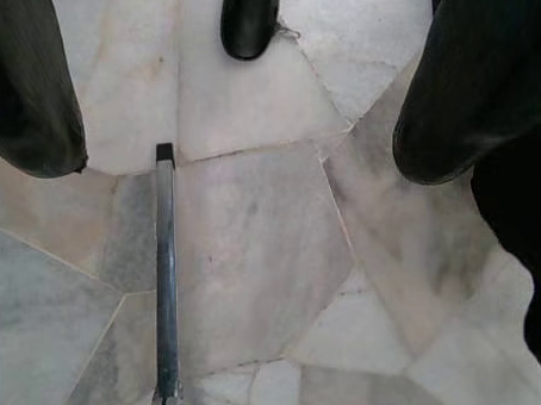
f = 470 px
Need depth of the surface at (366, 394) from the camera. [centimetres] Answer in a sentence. The distance between the lens and the surface at (366, 394) is 73.3 cm.
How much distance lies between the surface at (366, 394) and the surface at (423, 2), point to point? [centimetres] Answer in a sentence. Going straight from the surface at (366, 394) to the surface at (423, 2) covers 56.7 cm.
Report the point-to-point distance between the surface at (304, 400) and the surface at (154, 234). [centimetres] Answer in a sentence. The distance separating the surface at (304, 400) and the surface at (154, 234) is roughly 34.1 cm.
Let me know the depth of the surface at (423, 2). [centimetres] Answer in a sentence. Looking through the camera, the surface at (423, 2) is about 64.2 cm away.
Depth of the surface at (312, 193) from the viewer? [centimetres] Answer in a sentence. The estimated depth of the surface at (312, 193) from the camera is 66.8 cm.
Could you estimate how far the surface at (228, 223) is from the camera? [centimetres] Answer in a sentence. The camera's distance to the surface at (228, 223) comes out to 66.0 cm.
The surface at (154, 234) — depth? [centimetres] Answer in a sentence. The surface at (154, 234) has a depth from the camera of 64.8 cm.
